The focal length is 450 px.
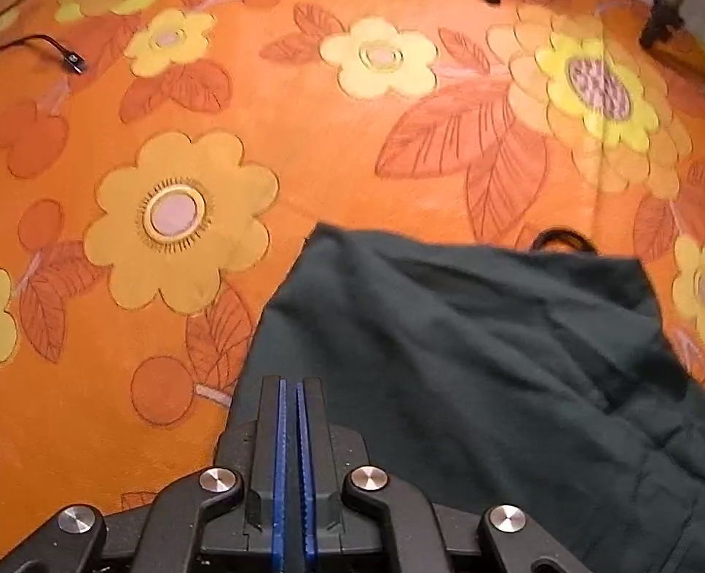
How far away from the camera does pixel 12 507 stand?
0.165 meters

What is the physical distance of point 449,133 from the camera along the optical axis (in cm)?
24.4

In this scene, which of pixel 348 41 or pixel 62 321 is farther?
pixel 348 41

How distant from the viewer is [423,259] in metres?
0.199

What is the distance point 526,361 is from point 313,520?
0.456 feet

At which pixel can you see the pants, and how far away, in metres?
(499, 356), 0.181 metres

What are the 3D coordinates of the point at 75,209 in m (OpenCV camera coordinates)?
(-0.156, -0.045, 0.220)

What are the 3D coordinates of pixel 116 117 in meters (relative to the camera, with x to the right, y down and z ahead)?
(-0.145, -0.108, 0.241)

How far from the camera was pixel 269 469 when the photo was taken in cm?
7.7

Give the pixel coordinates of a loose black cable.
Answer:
(73, 60)

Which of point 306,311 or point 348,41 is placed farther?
point 348,41

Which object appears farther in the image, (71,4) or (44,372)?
(71,4)

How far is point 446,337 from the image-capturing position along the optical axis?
0.602ft

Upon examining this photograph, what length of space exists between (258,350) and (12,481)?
0.155 meters

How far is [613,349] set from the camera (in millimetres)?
184

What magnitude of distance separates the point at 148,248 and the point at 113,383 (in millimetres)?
71

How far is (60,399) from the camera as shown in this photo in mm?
186

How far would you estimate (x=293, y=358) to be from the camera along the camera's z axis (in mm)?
186

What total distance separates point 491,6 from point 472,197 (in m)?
0.179
